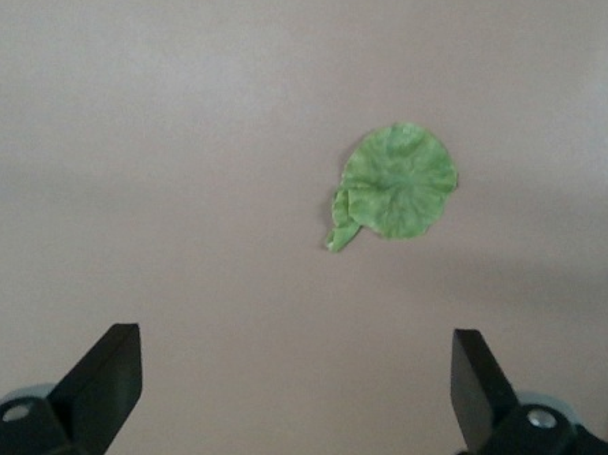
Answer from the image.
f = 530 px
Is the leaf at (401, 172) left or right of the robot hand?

right

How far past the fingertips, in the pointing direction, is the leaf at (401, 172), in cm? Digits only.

37

